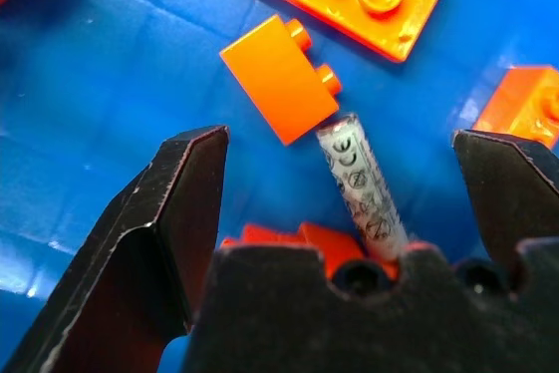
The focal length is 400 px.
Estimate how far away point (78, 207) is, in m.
0.121
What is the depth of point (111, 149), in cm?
12.0
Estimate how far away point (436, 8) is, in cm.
12.6
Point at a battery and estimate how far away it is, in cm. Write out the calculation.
Location: (351, 159)
Endpoints: (344, 199), (385, 181)
Size in pixels = √((385 − 344)² + (199 − 181)²) = 45 px
Actual size ≈ 1.4 cm
Distance from the camera = focal length × actual size / size in pixels = 400 × 1.4 / 45 = 12.4 cm
